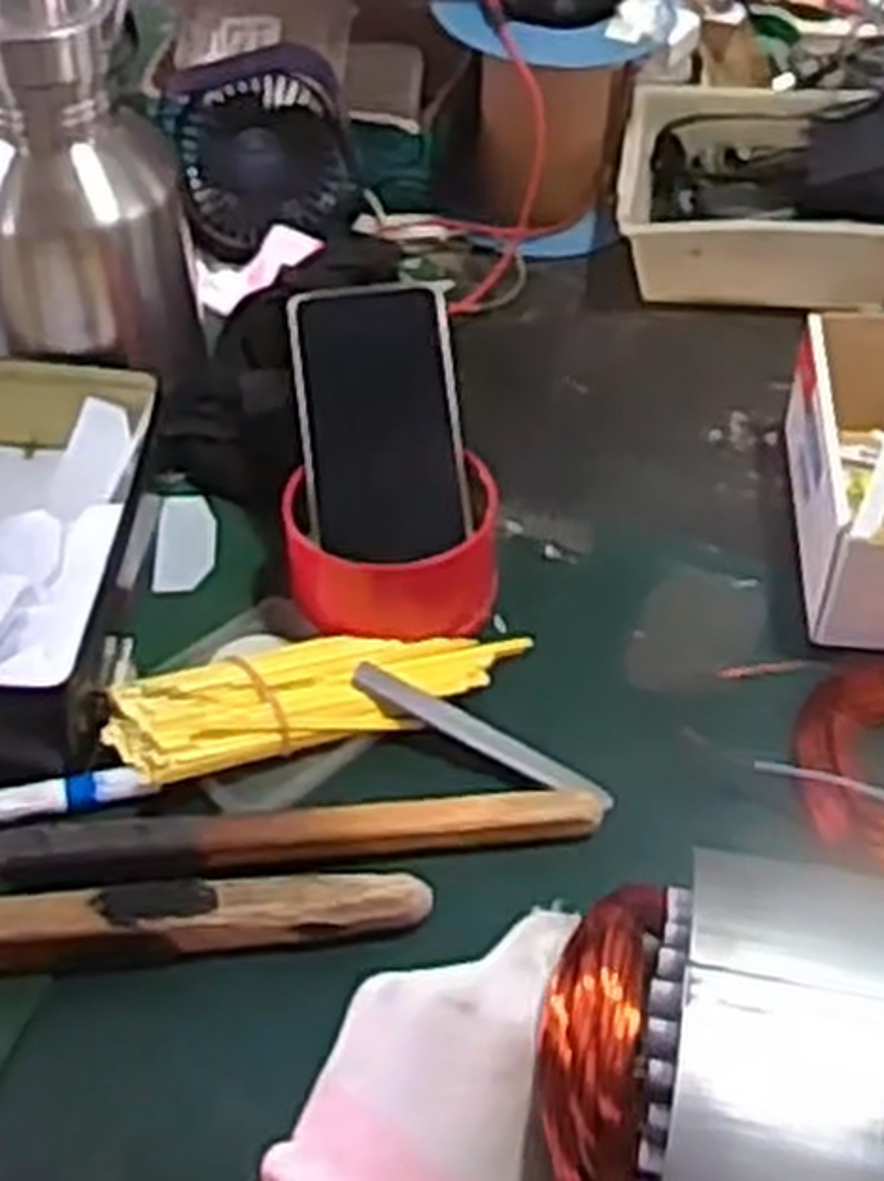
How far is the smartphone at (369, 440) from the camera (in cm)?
73.4
